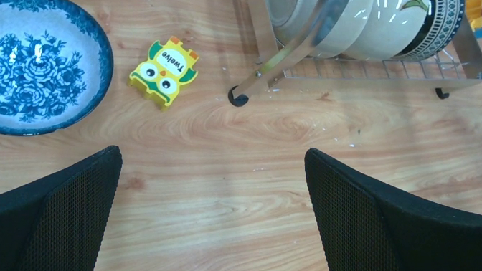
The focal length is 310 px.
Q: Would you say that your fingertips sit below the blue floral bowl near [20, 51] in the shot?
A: yes
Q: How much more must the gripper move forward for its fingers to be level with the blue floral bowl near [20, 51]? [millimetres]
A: 128
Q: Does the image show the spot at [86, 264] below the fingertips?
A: yes
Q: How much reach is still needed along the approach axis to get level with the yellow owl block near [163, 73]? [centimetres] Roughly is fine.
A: 15
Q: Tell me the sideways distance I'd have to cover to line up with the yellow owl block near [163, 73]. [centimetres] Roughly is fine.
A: left by 5
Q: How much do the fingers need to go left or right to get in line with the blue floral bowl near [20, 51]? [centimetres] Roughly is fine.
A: left by 17
